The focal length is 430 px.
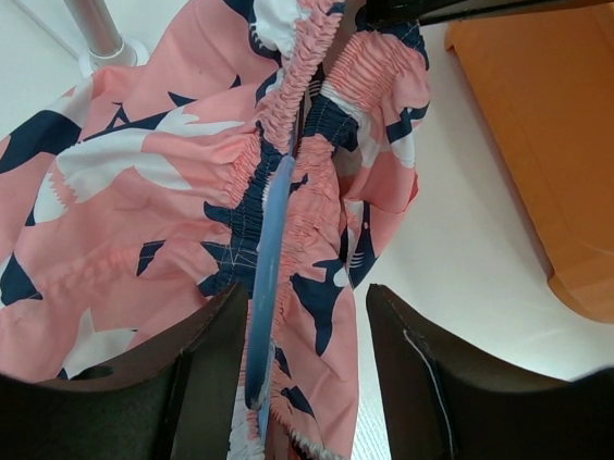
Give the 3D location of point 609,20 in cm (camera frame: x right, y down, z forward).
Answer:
(15.9, -11.0, 22.1)

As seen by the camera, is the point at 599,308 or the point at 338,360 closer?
the point at 338,360

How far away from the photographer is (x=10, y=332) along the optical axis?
198 mm

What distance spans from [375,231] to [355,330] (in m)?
0.066

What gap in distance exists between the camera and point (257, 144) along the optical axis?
186 mm

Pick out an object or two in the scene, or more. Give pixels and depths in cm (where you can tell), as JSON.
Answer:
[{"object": "gathered waistband", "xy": [324, 174], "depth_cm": 21.3}, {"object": "light-blue hanger wire", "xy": [270, 239]}]

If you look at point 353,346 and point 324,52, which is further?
point 353,346

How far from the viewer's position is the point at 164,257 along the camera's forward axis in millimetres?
218

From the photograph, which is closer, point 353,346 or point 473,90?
point 353,346

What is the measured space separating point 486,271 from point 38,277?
0.304 m

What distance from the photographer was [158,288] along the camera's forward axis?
0.765 feet

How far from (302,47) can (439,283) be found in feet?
0.751

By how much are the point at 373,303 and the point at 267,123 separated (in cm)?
8.7

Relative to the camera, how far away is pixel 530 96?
302 millimetres

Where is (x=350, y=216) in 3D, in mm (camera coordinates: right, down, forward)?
(24, -7, 232)

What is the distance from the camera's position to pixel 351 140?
19.9 cm

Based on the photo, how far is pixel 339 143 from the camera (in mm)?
199

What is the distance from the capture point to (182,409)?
76 mm
